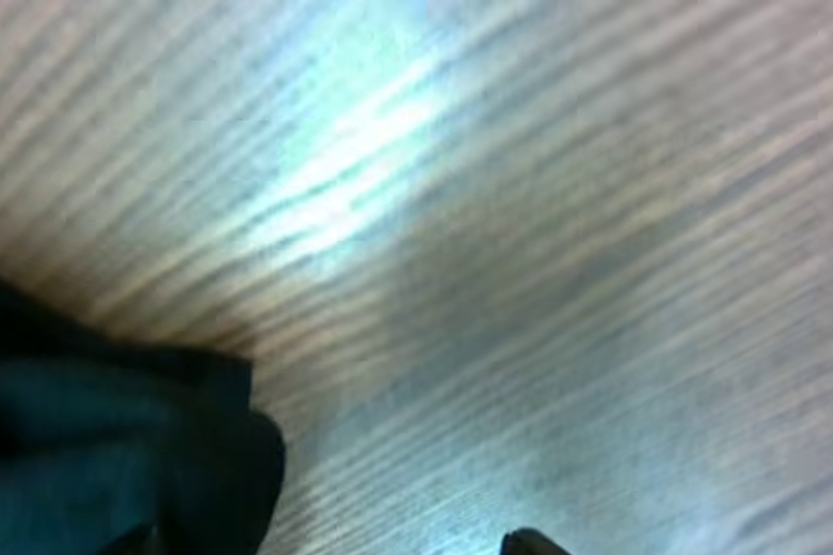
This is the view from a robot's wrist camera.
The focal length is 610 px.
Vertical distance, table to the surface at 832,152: 0 cm
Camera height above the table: 18 cm
